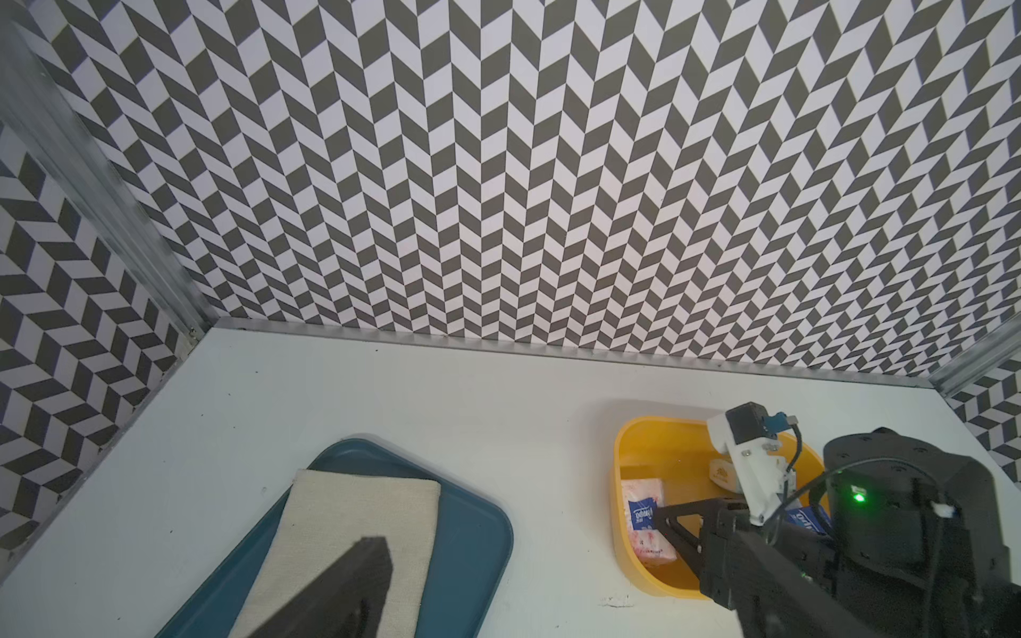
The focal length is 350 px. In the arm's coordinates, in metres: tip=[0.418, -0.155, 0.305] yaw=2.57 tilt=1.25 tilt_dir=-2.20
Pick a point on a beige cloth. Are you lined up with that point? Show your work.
Beige cloth: pixel (360, 507)
Where the gripper would land, going straight down: below the image
Gap right in the image ≈ -0.127 m
Gap up in the image ≈ 0.100 m
Image right, in the arm's axes = (cos(yaw), sin(yaw)) = (cos(2.57), sin(2.57)) = (-0.841, 0.541)
Image up, in the arm's axes = (-sin(yaw), cos(yaw)) = (-0.541, -0.841)
Move = gap right × image right + gap up × image up = -0.127 × (-0.841, 0.541) + 0.100 × (-0.541, -0.841) = (0.053, -0.153) m
Target = tip + move = (0.418, -0.155) + (0.053, -0.153) = (0.471, -0.308) m
Distance to move = √(0.053² + (-0.153)²) = 0.162 m
Lined up (within 0.02 m)? 0.162 ≥ 0.02, so no
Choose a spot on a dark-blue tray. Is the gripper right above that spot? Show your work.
Dark-blue tray: pixel (470, 531)
Where the gripper would land, going straight down: below the image
Gap right in the image ≈ -0.018 m
Gap up in the image ≈ 0.089 m
Image right, in the arm's axes = (cos(yaw), sin(yaw)) = (cos(2.57), sin(2.57)) = (-0.841, 0.541)
Image up, in the arm's axes = (-sin(yaw), cos(yaw)) = (-0.541, -0.841)
Move = gap right × image right + gap up × image up = -0.018 × (-0.841, 0.541) + 0.089 × (-0.541, -0.841) = (-0.033, -0.085) m
Target = tip + move = (0.418, -0.155) + (-0.033, -0.085) = (0.385, -0.240) m
Distance to move = √((-0.033)² + (-0.085)²) = 0.091 m
Lined up (within 0.02 m)? 0.091 ≥ 0.02, so no
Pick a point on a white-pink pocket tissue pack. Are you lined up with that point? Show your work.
White-pink pocket tissue pack: pixel (642, 512)
Where the gripper would land, going straight down: below the image
Gap right in the image ≈ 0.157 m
Gap up in the image ≈ 0.105 m
Image right, in the arm's axes = (cos(yaw), sin(yaw)) = (cos(2.57), sin(2.57)) = (-0.841, 0.541)
Image up, in the arm's axes = (-sin(yaw), cos(yaw)) = (-0.541, -0.841)
Move = gap right × image right + gap up × image up = 0.157 × (-0.841, 0.541) + 0.105 × (-0.541, -0.841) = (-0.189, -0.003) m
Target = tip + move = (0.418, -0.155) + (-0.189, -0.003) = (0.229, -0.158) m
Distance to move = √((-0.189)² + (-0.003)²) = 0.189 m
Lined up (within 0.02 m)? 0.189 ≥ 0.02, so no
